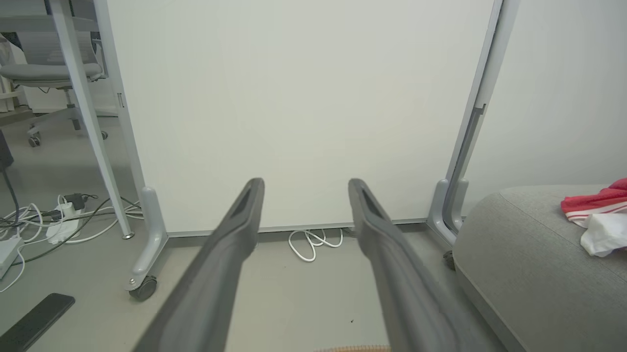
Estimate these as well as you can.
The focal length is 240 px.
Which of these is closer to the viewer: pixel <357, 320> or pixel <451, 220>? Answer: Pixel <357, 320>.
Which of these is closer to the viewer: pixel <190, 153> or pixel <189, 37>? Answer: Pixel <189, 37>.
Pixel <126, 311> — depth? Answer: 592 millimeters.
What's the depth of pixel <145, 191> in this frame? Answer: 685 millimeters.
